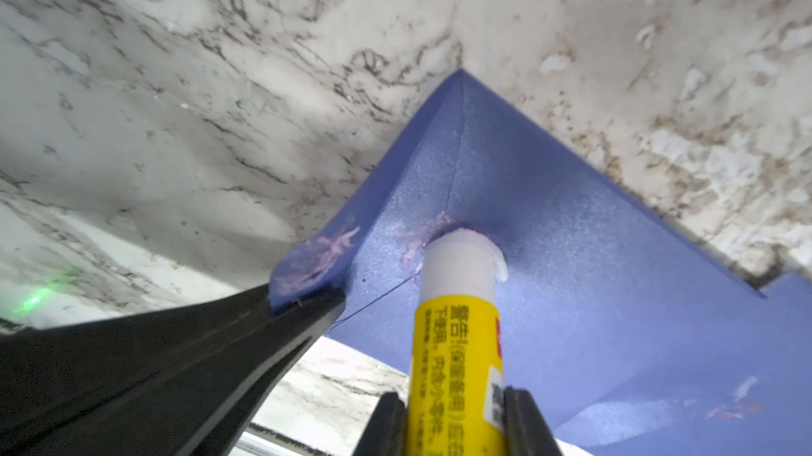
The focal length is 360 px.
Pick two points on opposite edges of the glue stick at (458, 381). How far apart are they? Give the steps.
Real size ≈ 1.9 cm
Endpoints: (410, 381), (503, 381)
Size in pixels = 503 - 410 = 93 px
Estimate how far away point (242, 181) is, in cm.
12.3
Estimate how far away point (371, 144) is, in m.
0.109
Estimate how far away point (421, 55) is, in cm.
9.5
